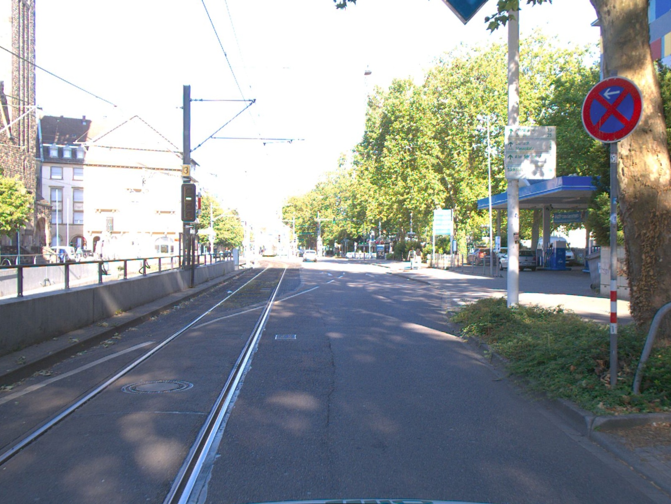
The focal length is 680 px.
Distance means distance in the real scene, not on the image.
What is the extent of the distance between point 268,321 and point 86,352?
204 inches

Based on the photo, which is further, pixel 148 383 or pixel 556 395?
pixel 148 383

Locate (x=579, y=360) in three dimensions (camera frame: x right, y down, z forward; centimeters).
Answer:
(253, 108, 699)

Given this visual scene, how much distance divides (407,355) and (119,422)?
515cm

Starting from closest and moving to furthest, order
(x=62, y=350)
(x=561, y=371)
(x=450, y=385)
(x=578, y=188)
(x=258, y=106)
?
(x=561, y=371)
(x=450, y=385)
(x=62, y=350)
(x=258, y=106)
(x=578, y=188)

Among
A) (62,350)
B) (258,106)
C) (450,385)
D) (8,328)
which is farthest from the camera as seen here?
(258,106)

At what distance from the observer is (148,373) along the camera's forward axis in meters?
8.63

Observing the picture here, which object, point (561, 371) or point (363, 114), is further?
point (363, 114)

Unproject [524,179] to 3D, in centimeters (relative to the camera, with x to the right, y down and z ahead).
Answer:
(372, -136, 1331)

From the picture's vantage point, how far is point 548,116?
213 feet

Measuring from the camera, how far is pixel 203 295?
23234 millimetres

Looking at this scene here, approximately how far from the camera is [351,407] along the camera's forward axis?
6.88 meters

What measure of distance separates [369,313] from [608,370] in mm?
10601

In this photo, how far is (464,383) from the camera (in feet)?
26.5

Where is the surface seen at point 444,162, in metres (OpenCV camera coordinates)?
(10.58, -8.27, 65.41)

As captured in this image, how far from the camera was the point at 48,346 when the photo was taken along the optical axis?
1008 centimetres

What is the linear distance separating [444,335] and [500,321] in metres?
1.52

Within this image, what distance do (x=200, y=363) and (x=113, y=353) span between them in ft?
6.06

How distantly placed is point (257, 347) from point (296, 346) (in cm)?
66

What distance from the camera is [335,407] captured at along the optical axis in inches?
271

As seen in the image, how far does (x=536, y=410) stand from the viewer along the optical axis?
6.86 m

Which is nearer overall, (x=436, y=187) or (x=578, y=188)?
(x=578, y=188)

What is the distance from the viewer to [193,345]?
11.2m
